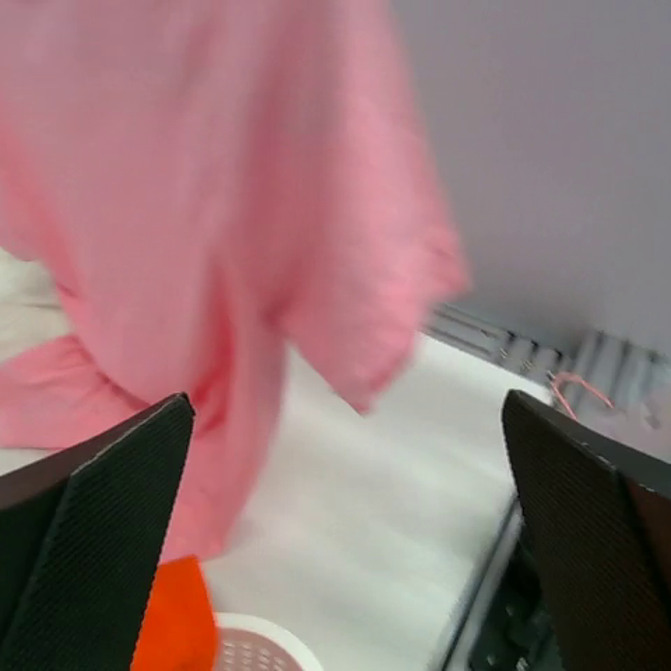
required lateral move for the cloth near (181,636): Left.
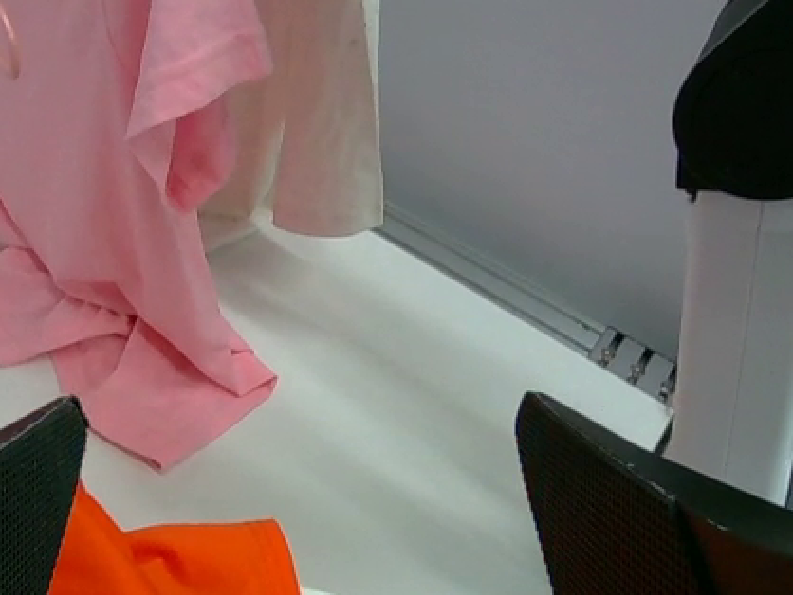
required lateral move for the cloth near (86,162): Left.
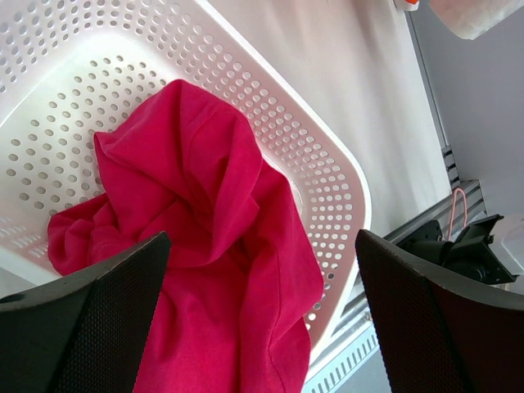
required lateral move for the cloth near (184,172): Left.
